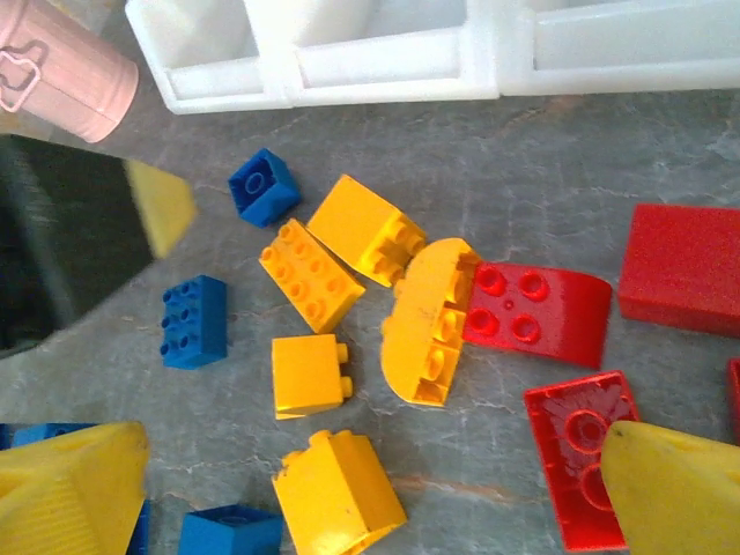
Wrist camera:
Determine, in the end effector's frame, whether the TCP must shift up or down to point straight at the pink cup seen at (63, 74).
up
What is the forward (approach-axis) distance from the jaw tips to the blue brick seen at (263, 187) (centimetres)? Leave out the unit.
18.2
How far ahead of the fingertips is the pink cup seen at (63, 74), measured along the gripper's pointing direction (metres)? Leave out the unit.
0.339
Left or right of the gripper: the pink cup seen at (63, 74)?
left
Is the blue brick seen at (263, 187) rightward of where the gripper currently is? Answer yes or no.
no
